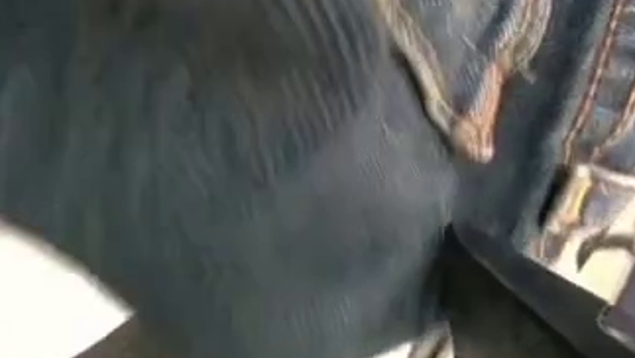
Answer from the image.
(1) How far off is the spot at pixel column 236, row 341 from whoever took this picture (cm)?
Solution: Around 7.6cm.
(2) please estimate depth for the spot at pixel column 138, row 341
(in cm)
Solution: Roughly 6.7cm.
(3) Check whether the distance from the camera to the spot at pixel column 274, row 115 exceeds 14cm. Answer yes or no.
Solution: No
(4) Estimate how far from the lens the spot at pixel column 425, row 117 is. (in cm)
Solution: Depth: 11.2cm.
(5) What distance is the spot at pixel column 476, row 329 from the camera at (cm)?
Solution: Roughly 9.0cm.
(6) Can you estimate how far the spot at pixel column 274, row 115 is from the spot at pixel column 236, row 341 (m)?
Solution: Roughly 0.032m in a straight line.
